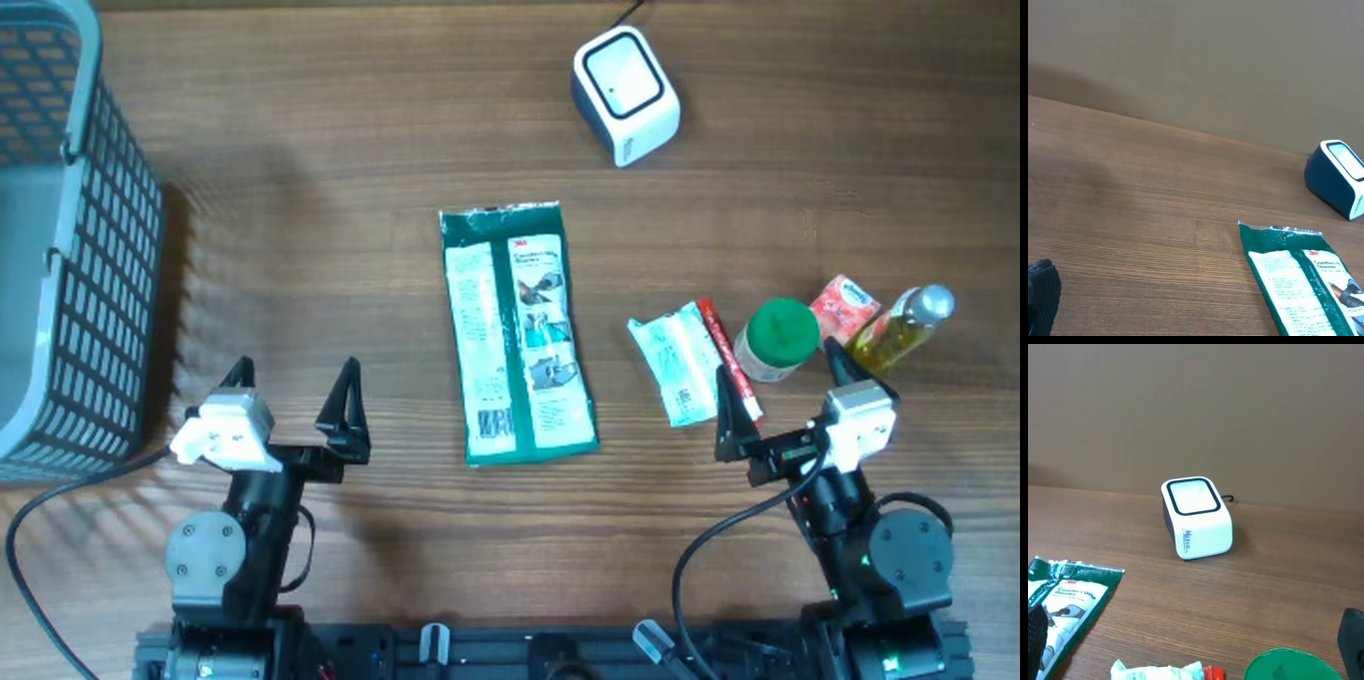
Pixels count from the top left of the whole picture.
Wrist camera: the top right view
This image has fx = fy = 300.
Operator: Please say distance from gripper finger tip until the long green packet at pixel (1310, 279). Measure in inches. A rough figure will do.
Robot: 11 inches.
